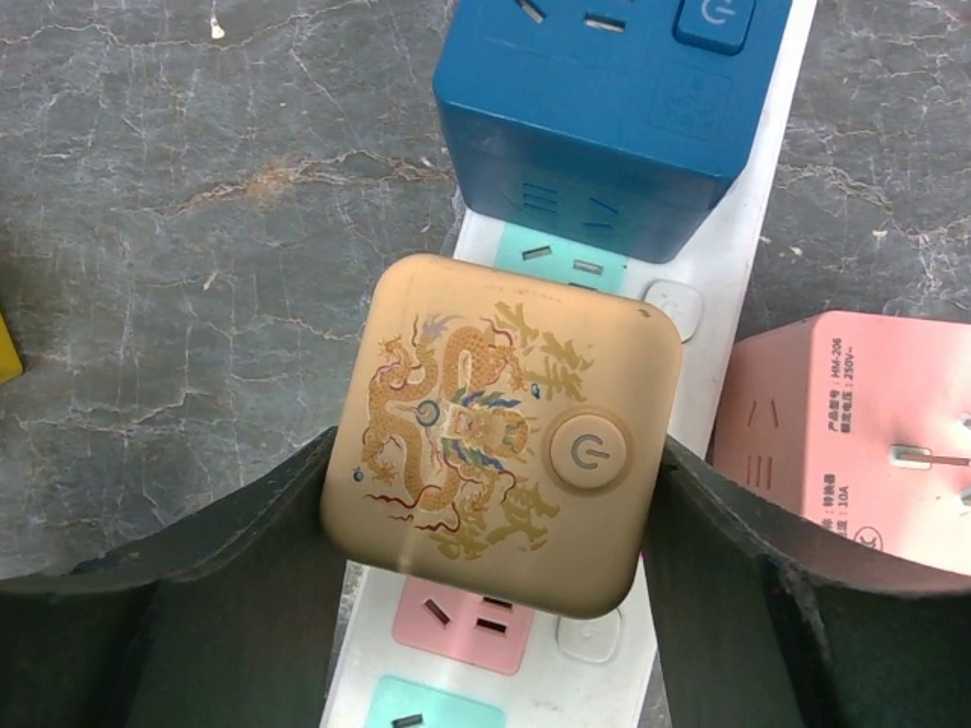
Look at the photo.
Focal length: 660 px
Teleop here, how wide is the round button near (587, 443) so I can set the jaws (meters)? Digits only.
0.012

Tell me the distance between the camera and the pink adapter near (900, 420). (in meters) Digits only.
0.137

